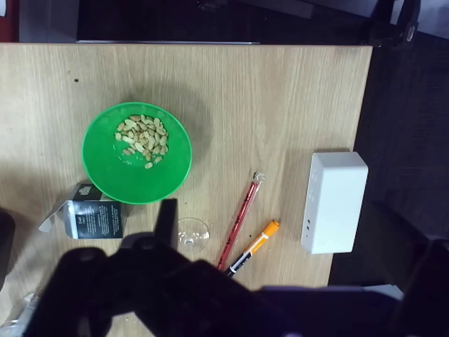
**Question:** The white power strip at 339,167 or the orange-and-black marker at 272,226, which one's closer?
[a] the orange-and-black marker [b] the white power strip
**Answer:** b

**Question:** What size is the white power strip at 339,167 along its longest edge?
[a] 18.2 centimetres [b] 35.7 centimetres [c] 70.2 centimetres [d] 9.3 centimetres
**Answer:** a

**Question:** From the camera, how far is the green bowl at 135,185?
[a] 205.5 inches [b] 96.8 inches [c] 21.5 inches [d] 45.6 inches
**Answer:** c

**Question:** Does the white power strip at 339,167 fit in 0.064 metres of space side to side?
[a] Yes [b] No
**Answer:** b

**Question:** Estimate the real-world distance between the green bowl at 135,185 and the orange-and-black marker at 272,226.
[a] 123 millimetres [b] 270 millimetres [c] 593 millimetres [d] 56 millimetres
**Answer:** b

